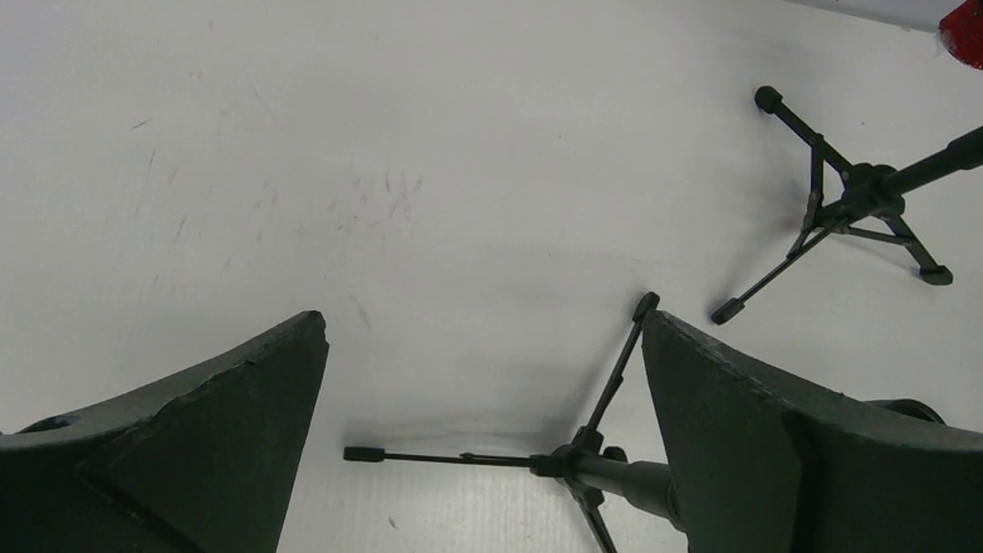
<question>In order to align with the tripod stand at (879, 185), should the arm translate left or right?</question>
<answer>right</answer>
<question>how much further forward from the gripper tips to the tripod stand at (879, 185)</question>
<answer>165 millimetres</answer>
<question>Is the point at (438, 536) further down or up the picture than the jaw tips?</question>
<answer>down</answer>
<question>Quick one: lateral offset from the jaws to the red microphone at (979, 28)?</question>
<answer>right by 262 millimetres</answer>
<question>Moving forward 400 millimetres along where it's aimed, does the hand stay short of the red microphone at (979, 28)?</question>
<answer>no</answer>
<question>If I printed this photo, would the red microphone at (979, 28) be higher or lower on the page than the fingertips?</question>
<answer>higher</answer>
